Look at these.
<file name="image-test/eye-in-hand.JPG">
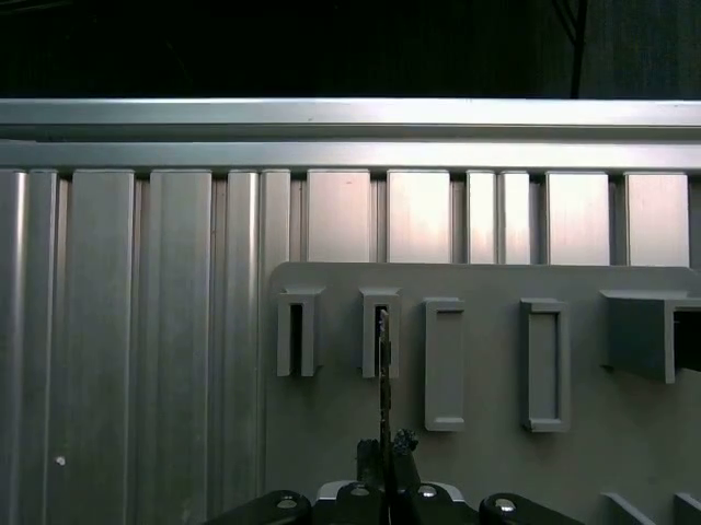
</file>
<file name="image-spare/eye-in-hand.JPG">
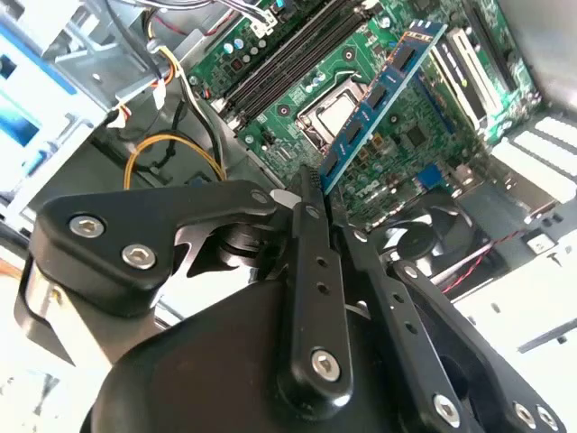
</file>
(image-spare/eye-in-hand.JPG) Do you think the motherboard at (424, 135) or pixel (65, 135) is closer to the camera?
pixel (65, 135)

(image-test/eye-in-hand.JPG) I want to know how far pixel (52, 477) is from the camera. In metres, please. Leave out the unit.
0.210

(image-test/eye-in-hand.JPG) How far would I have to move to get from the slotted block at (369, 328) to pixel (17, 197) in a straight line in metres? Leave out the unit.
0.185

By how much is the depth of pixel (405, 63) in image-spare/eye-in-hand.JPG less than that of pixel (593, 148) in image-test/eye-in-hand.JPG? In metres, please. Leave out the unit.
0.073

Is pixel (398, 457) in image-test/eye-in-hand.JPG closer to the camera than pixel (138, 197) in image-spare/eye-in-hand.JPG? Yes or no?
no

